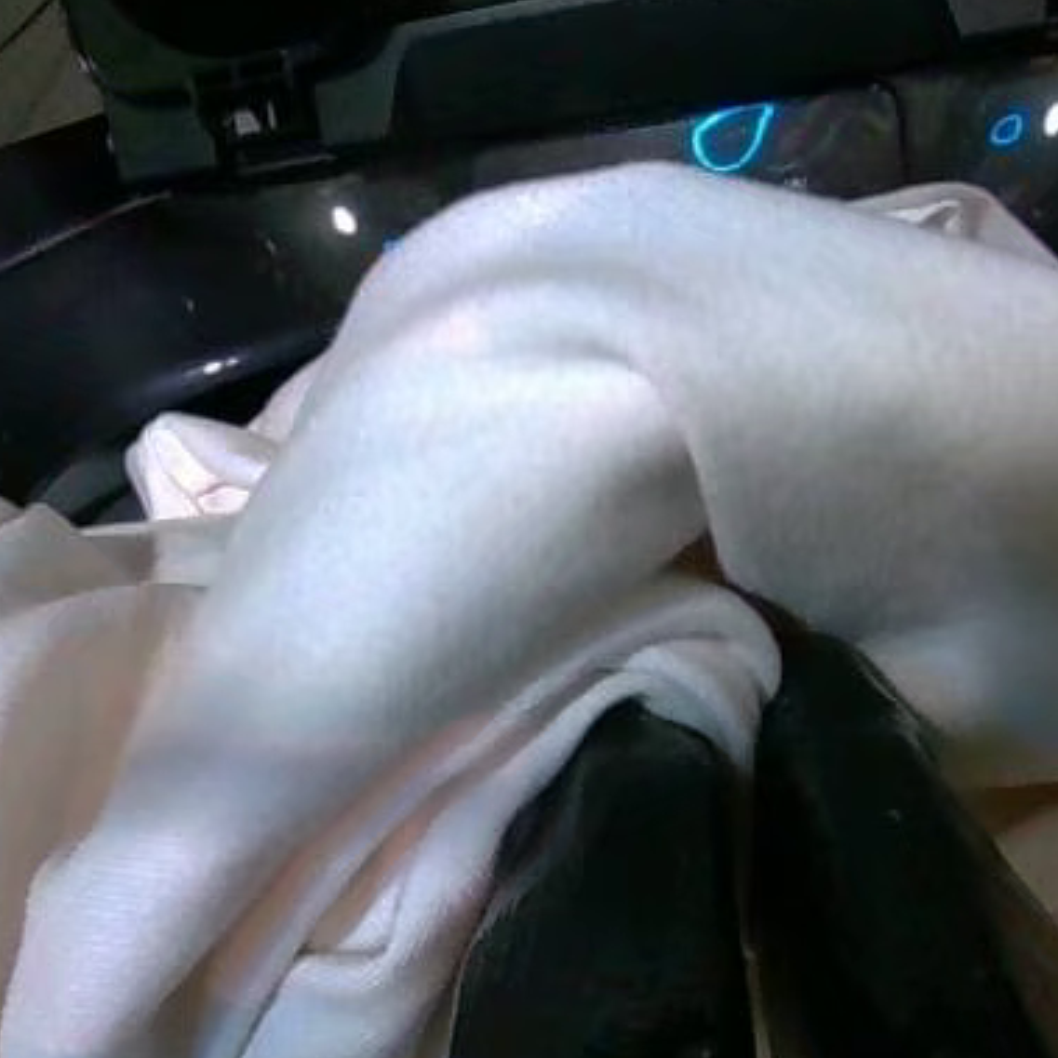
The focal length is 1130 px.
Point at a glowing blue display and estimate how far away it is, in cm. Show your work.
Pixel: (718, 135)
Endpoints: (690, 138), (766, 138)
Span in pixels = 766 - 690 = 76 px
Real span ≈ 2.8 cm
Distance = focal length × real span / span in pixels = 1130 × 2.8 / 76 = 41.6 cm
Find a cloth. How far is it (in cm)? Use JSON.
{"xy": [166, 785], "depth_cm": 8.1}
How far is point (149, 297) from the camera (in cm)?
46.9
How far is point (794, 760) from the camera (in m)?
0.075
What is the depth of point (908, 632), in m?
0.086
